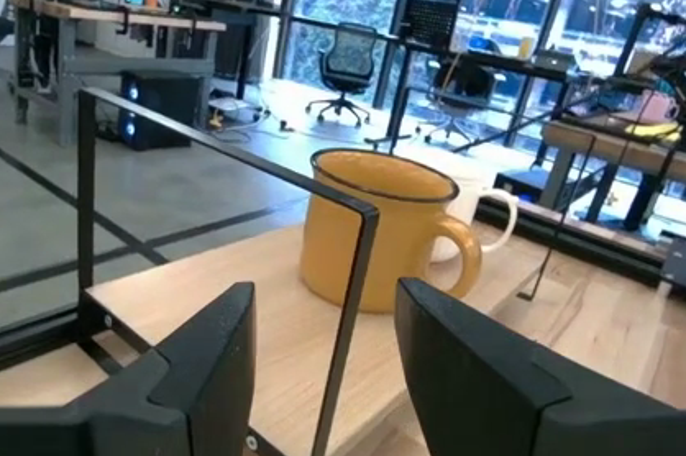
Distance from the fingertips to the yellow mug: 0.308 m.
